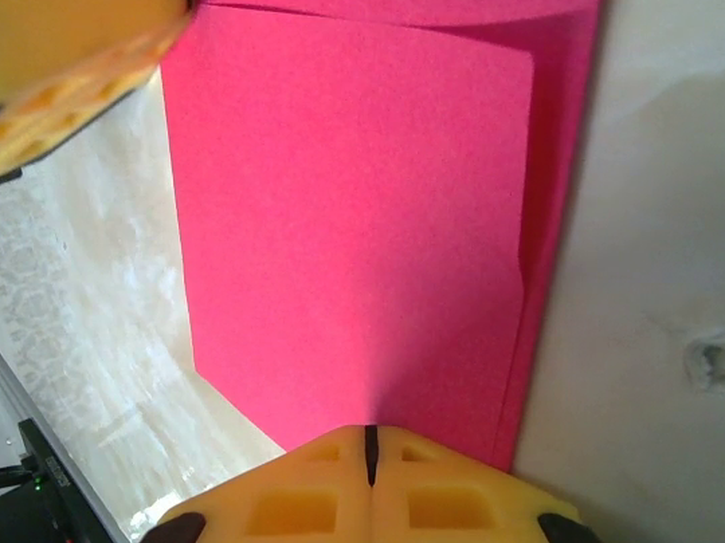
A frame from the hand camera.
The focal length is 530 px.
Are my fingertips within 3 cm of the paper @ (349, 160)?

no

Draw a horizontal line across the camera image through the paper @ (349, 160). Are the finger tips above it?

no

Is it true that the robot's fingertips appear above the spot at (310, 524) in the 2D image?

yes

